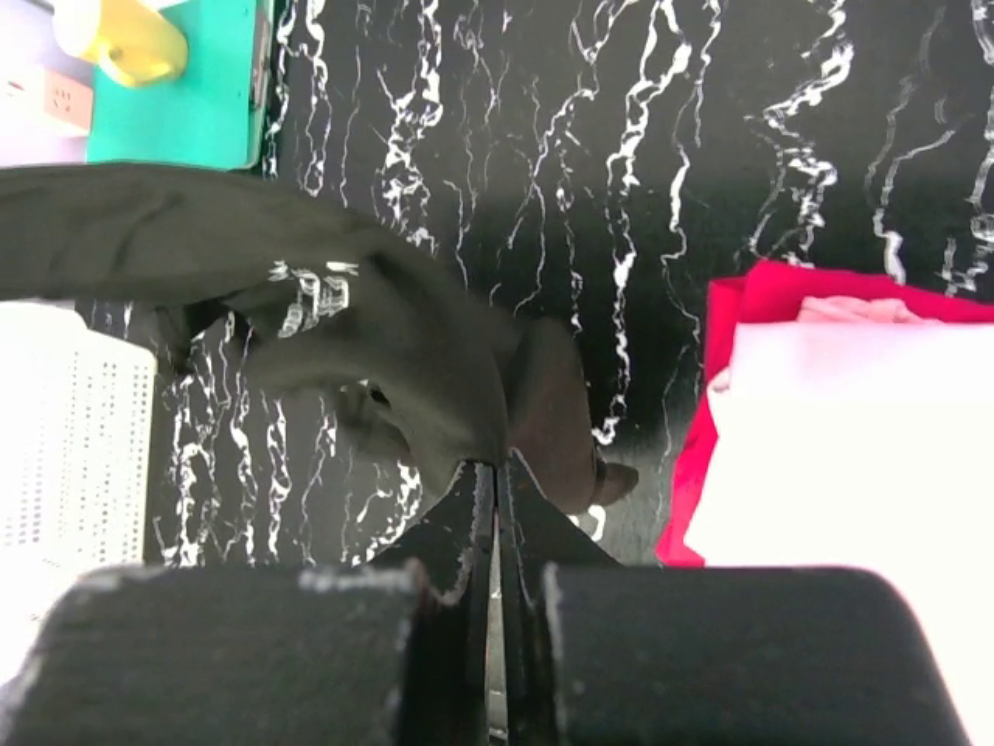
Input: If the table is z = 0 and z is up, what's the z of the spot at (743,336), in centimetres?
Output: 6.9 cm.
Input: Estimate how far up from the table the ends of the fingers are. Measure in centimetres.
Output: 32.7 cm.
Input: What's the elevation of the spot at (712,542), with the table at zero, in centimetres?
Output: 5.5 cm.
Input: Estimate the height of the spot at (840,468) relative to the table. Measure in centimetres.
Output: 6.9 cm.
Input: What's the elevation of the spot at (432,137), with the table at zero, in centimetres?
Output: 0.0 cm.
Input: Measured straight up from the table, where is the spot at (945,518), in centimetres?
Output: 6.8 cm.
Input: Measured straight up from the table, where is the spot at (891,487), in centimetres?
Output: 6.9 cm.
